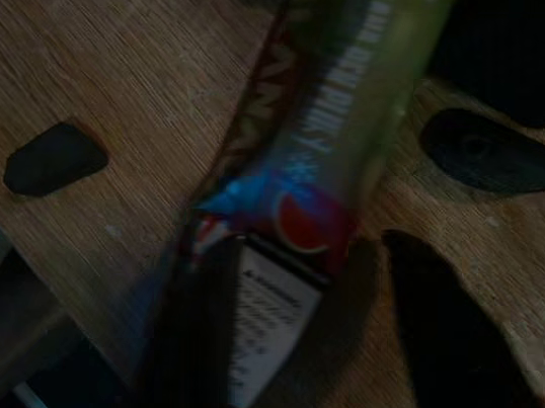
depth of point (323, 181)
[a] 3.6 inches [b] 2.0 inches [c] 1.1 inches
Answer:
[a] 3.6 inches
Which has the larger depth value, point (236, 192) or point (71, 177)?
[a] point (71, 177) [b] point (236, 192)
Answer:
[a] point (71, 177)
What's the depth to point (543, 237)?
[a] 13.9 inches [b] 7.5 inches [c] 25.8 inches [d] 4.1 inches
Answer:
[d] 4.1 inches
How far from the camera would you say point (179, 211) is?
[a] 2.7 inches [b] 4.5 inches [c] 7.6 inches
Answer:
[b] 4.5 inches
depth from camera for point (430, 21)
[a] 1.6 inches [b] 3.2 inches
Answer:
[b] 3.2 inches
